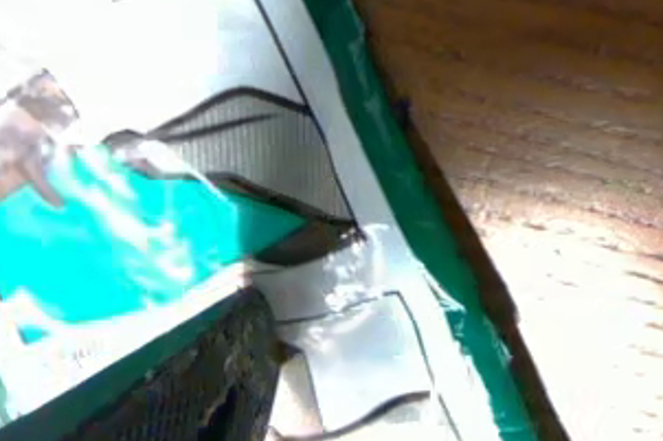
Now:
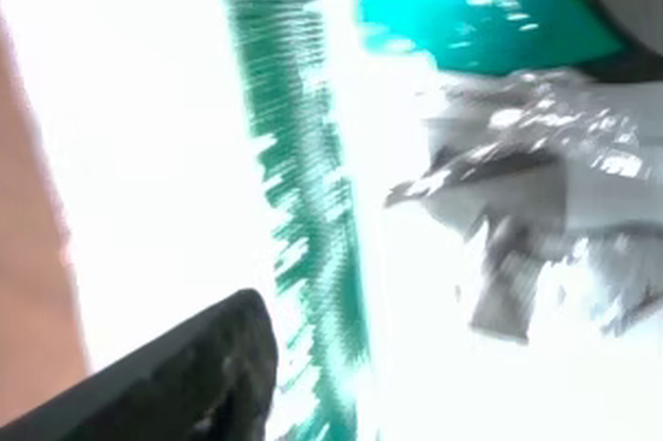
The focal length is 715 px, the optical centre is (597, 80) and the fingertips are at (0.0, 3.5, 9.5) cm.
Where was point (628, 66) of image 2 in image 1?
[316, 237]
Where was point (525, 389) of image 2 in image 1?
out of view
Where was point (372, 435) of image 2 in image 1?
out of view
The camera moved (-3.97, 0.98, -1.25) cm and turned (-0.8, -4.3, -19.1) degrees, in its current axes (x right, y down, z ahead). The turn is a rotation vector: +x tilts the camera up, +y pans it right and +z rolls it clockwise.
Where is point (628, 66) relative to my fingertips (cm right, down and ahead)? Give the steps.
Same point in image 1: (316, 237)
Lens distortion: small
Without the rotation = (316, 237) rotated by (0.8, 4.3, 19.1) degrees = (343, 134)
Shift in x = 343 - 628 = -285 px
Pixels from centre = 343 - 597 = -254 px
Depth = (focal length * move right - pixels from centre * move ahead) / shift = (715 * (-3.97) - (-254) * (-1.25)) / (-285) = (-2838.55 - 317.5) / (-285) = -3156.05 / (-285) = 11.1 cm
Right of the camera = (x - centre x) * depth / focal length = (628 - 597) * 11.1 / 715 = 0.5 cm
Down from the camera = (y - centre y) * depth / focal length = (66 - 80) * 11.1 / 715 = -0.2 cm
From the fingertips = (right, down, depth) - fingertips = (0.5, -0.2, 11.1) - (0.0, 3.5, 9.5) = (0.5, -3.7, 1.6) cm
Between the fingers? no
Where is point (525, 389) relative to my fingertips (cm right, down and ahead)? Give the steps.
Same point in image 1: out of view, so can't triangulate
Depth by eye ≈ 12.8 cm
Right of the camera = (x - centre x) * depth / focal length = (525 - 597) * 12.8 / 715 = -1.3 cm
Down from the camera = (y - centre y) * depth / focal length = (389 - 80) * 12.8 / 715 = 5.5 cm
From the fingertips = (right, down, depth) - fingertips = (-1.3, 5.5, 12.8) - (0.0, 3.5, 9.5) = (-1.3, 2.0, 3.3) cm
Between the fingers? no
